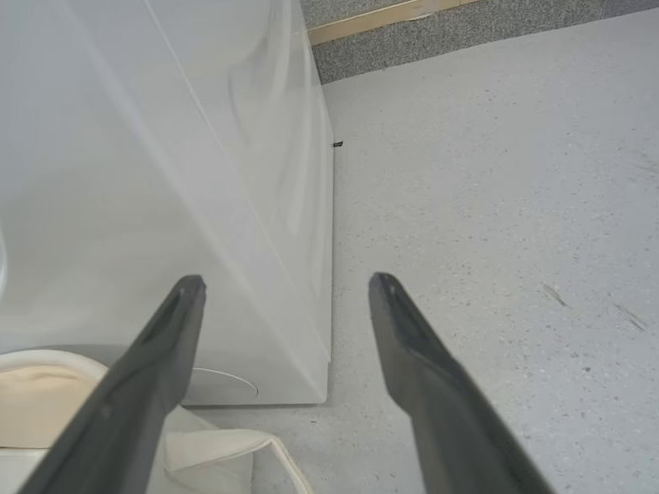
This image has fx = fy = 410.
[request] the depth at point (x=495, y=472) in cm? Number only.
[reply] 6.5
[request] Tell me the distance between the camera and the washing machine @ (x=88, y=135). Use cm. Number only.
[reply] 17.3
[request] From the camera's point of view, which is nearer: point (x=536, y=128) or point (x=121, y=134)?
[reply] point (x=121, y=134)
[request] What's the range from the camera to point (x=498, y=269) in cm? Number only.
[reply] 54.7
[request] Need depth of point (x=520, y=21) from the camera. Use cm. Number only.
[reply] 82.9
